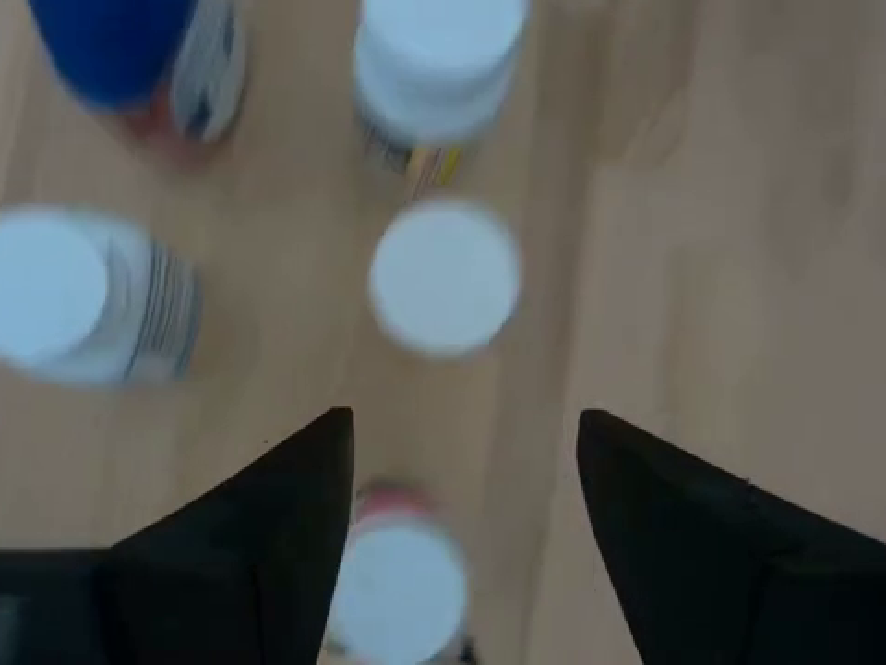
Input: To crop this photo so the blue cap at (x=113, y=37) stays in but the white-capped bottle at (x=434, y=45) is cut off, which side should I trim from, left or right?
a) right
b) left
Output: a) right
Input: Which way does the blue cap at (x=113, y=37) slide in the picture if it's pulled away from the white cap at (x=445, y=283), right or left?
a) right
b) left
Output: b) left
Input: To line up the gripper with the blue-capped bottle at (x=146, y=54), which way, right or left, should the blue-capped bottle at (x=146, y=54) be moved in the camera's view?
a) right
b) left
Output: a) right
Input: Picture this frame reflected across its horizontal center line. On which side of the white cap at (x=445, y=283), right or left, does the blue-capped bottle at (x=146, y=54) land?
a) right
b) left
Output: b) left
